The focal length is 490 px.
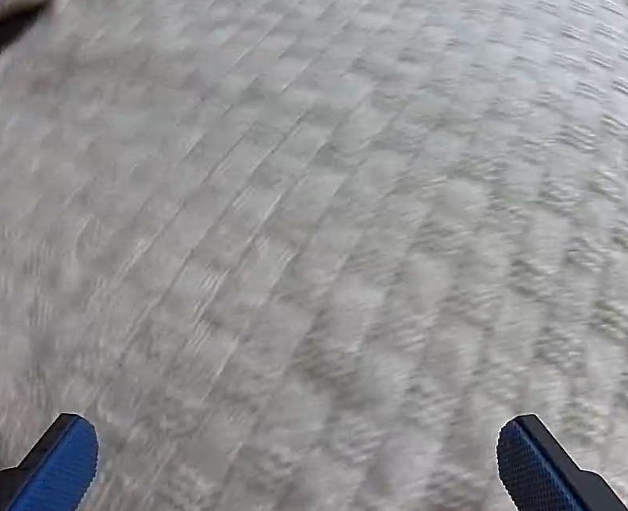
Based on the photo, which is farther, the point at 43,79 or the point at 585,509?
the point at 43,79

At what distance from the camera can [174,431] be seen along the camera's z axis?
142 millimetres

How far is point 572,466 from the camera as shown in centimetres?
8.2

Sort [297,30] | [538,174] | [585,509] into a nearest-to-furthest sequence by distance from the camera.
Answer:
[585,509]
[538,174]
[297,30]

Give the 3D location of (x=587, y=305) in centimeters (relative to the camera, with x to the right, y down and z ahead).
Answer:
(9.5, 1.6, 14.9)

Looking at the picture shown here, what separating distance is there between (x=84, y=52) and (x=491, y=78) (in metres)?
0.221

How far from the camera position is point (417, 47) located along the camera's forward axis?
219mm

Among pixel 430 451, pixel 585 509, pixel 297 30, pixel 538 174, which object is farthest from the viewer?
pixel 297 30

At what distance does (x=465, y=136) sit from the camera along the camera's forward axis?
19.0cm

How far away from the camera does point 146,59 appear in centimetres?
23.2

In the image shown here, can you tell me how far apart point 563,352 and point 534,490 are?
67 millimetres

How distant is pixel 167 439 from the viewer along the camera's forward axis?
0.462 feet

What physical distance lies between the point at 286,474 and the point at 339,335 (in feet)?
0.155

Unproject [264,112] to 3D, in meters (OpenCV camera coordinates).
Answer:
(-0.021, -0.062, 0.204)

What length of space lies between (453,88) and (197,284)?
139 mm

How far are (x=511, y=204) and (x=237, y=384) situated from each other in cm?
11.8

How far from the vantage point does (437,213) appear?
0.173 metres

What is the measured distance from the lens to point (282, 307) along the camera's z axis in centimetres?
16.1

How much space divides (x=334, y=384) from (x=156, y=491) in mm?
65

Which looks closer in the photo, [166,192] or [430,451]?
[430,451]

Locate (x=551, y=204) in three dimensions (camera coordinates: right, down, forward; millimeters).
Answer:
(91, -20, 170)

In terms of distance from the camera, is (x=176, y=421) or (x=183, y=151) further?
(x=183, y=151)

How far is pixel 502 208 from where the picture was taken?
0.171 metres
